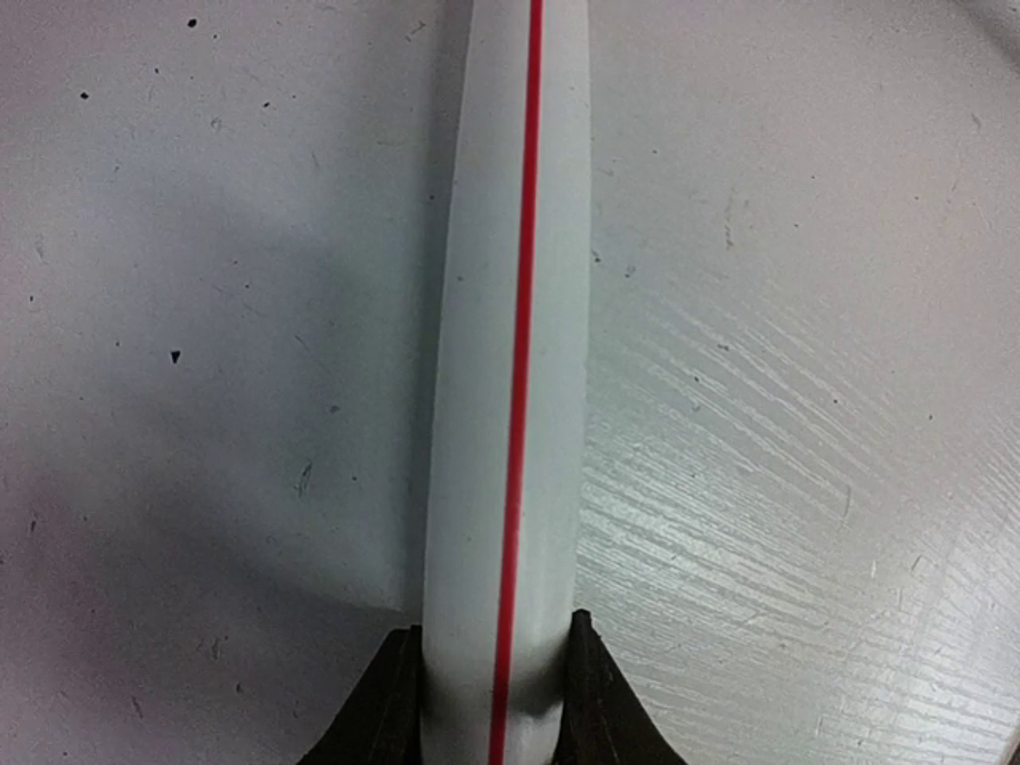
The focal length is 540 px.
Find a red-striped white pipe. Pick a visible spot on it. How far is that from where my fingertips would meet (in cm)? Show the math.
Where the fingertips would meet: at (498, 646), depth: about 9.4 cm
Red-striped white pipe: at (507, 437), depth: about 9.5 cm
Forward = object depth - fingertip depth = 9.5 - 9.4 = 0.1 cm
Right of the fingertips: about 0.2 cm
Down from the fingertips: about -4.0 cm
Total distance = sqrt(forward^2 + right^2 + down^2) = sqrt(0.1^2 + 0.2^2 + (-4.0)^2) = 4.0 cm
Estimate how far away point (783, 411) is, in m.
0.11
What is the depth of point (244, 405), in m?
0.10
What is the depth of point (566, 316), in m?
0.10
